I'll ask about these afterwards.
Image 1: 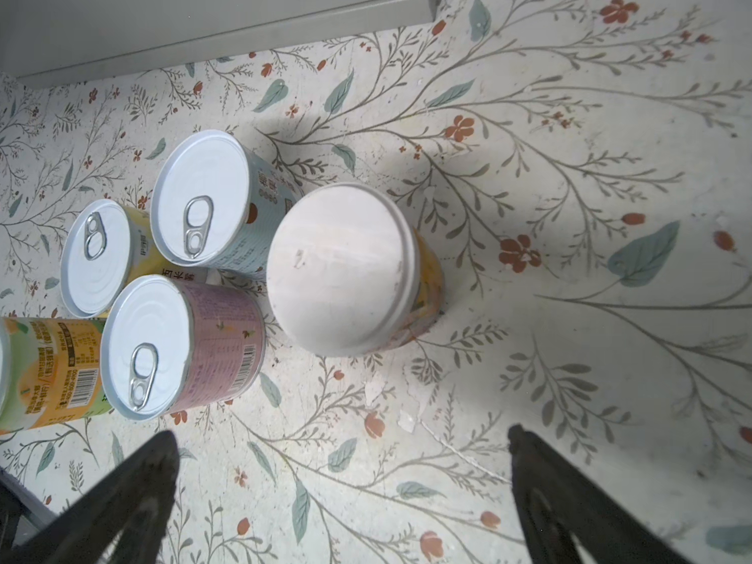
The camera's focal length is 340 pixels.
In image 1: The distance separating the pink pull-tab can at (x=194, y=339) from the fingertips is 115 mm.
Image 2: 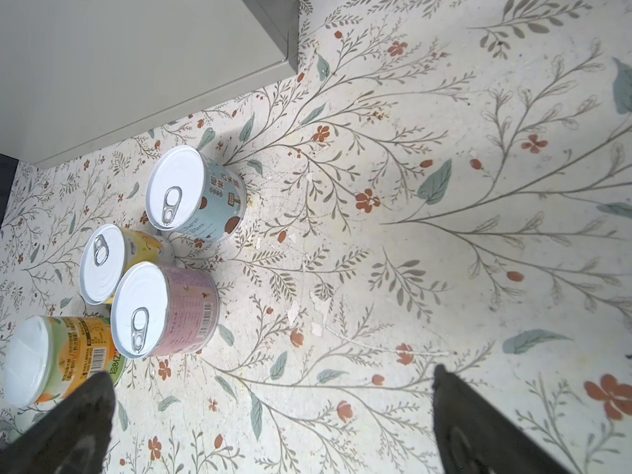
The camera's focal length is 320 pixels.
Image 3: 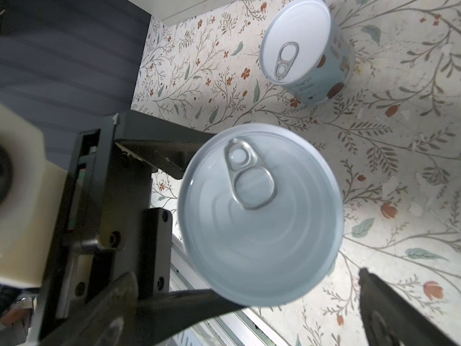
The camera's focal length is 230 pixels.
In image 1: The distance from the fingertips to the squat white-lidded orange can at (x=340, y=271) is 58 mm.
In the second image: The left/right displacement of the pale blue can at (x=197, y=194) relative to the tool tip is 63 mm to the left.
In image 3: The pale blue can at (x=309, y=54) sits 174 mm from the gripper's fingertips.
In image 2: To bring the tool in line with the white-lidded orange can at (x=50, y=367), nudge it left.
